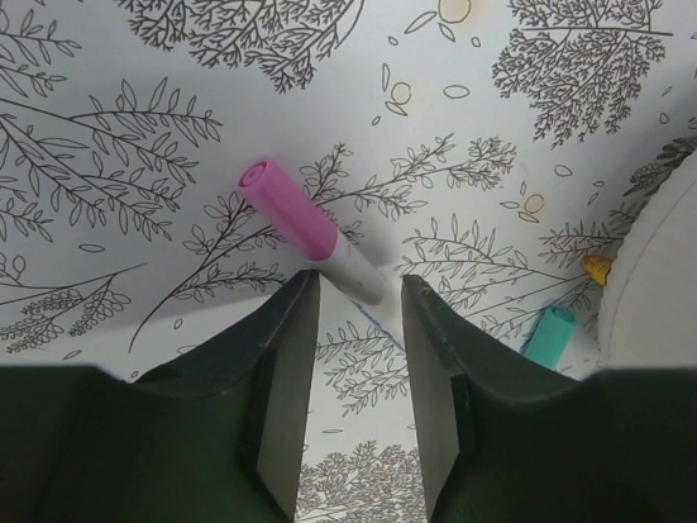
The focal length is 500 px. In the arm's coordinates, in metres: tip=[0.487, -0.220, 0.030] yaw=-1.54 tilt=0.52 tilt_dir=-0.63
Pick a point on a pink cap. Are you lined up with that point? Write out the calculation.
Pink cap: at (304, 226)
Spot straight below the gripper: (355, 278)
Gap right in the picture ~ -0.015 m
Gap up in the picture ~ 0.022 m
Picture right, in the arm's axes = (cos(yaw), sin(yaw)) = (cos(-1.54), sin(-1.54)) = (0.031, -1.000)
Picture up, in the arm's axes = (-sin(yaw), cos(yaw)) = (1.000, 0.031)
Move = gap right * picture right + gap up * picture up = -0.015 * (0.031, -1.000) + 0.022 * (1.000, 0.031) = (0.022, 0.016) m
New position = tip + move = (0.487, -0.220) + (0.022, 0.016) = (0.509, -0.204) m
Length of the move = sqrt(0.022**2 + 0.016**2) = 0.027 m
Lined up (within 0.02 m)? 0.027 >= 0.02, so no
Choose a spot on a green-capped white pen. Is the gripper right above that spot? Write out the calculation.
Green-capped white pen: at (550, 337)
Spot straight below the gripper: (355, 278)
Gap right in the picture ~ 0.079 m
Gap up in the picture ~ -0.042 m
Picture right, in the arm's axes = (cos(yaw), sin(yaw)) = (cos(-1.54), sin(-1.54)) = (0.031, -1.000)
Picture up, in the arm's axes = (-sin(yaw), cos(yaw)) = (1.000, 0.031)
Move = gap right * picture right + gap up * picture up = 0.079 * (0.031, -1.000) + (-0.042) * (1.000, 0.031) = (-0.040, -0.080) m
New position = tip + move = (0.487, -0.220) + (-0.040, -0.080) = (0.447, -0.300) m
Length of the move = sqrt((-0.040)**2 + (-0.080)**2) = 0.089 m
Lined up (within 0.02 m)? 0.089 >= 0.02, so no
